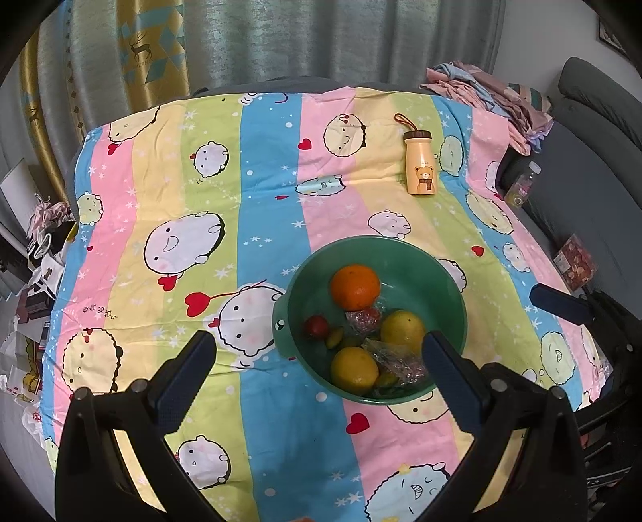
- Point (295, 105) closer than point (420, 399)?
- No.
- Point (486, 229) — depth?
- Roughly 18.3 in.
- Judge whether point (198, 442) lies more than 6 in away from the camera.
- Yes.
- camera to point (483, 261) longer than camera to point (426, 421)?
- Yes.
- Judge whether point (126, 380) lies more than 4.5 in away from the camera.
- Yes.
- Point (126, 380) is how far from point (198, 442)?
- Roughly 5.5 in.
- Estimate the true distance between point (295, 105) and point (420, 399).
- Roughly 21.7 in.
